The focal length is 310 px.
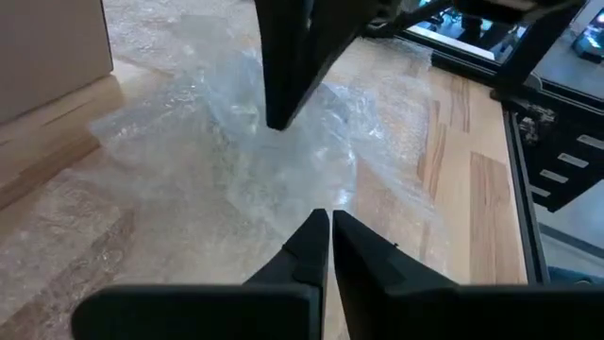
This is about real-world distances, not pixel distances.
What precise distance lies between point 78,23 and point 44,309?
0.816 ft

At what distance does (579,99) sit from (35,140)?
72.5 centimetres

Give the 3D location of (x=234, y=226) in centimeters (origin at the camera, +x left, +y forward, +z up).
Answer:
(5.6, 24.2, -4.2)

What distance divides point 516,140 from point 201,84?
422 millimetres

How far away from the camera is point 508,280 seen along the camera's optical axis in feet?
0.851

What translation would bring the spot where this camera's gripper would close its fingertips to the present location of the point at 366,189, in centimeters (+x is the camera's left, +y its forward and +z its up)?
(-5.1, 19.0, 0.3)

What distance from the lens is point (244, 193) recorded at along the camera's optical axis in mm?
266

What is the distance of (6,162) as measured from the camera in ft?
0.782

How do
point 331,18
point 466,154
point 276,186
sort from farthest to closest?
1. point 466,154
2. point 276,186
3. point 331,18

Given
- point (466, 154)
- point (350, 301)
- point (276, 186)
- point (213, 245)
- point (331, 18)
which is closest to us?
point (350, 301)

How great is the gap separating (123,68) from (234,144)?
17.6 cm

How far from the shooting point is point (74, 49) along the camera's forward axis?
0.946ft

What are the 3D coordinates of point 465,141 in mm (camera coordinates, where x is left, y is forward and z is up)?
(-206, 389, 41)

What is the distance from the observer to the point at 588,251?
1.357m

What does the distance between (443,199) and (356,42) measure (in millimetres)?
343

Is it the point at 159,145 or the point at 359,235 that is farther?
the point at 159,145

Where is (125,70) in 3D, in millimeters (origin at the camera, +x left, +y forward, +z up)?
(207, 352, 119)

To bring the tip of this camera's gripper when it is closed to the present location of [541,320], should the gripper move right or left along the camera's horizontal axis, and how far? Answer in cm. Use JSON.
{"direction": "right", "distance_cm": 1.7}

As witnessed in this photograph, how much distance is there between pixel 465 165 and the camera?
0.354 m

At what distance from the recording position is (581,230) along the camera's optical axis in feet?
4.739

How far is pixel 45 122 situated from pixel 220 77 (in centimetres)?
18.1

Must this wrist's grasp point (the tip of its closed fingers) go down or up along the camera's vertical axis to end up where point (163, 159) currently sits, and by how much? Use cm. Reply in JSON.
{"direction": "up", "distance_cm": 3.2}

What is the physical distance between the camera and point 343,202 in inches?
11.07

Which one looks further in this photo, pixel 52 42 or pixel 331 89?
pixel 331 89

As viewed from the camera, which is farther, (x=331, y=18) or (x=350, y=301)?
(x=331, y=18)

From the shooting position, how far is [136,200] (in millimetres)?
239

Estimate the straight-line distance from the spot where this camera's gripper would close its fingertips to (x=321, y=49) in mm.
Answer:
76
